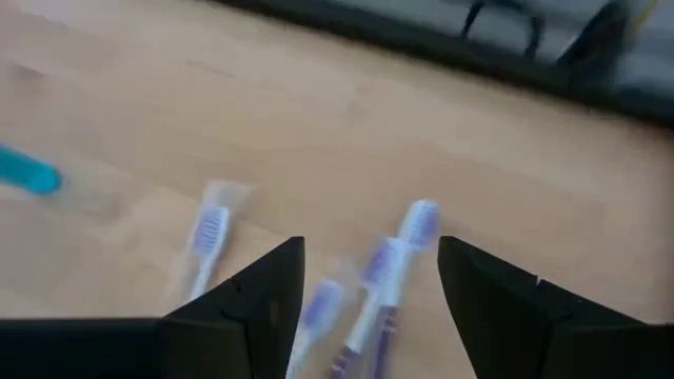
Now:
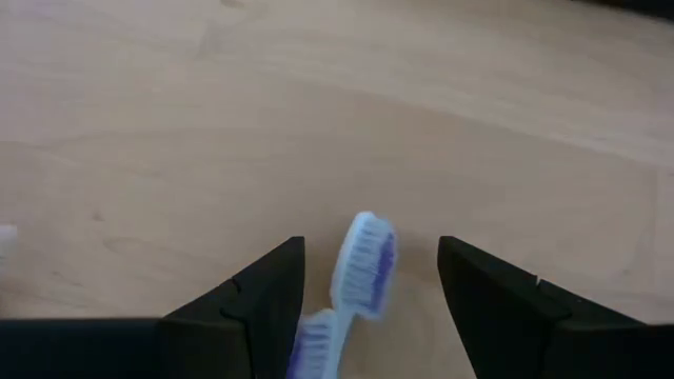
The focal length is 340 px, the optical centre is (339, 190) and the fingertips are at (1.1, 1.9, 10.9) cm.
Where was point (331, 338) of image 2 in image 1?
[396, 262]
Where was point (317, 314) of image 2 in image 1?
[393, 238]
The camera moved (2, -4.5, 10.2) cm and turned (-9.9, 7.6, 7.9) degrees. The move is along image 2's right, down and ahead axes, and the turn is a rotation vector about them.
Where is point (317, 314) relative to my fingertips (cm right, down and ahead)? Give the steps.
Match in image 1: (393, 238)
Lens distortion: small
Without the rotation = (393, 238) rotated by (9.9, -7.6, -7.9) degrees = (349, 174)
Parallax in y = 174 - 314 = -140 px
Pixels from centre = 174 - 190 = -16 px
Depth = (focal length × move down - pixels from centre × move ahead) / parallax = (340 × (-4.5) - (-16) × 10.2) / (-140) = (-1530 - (-163.2)) / (-140) = -1366.8 / (-140) = 9.8 cm
Right of the camera = (x - centre x) × depth / focal length = (317 - 339) × 9.8 / 340 = -0.6 cm
Down from the camera = (y - centre y) × depth / focal length = (314 - 190) × 9.8 / 340 = 3.6 cm
Offset = (right, down, depth) - fingertips = (-0.6, 3.6, 9.8) - (1.1, 1.9, 10.9) = (-1.7, 1.7, -1.1) cm
Between the fingers? maybe
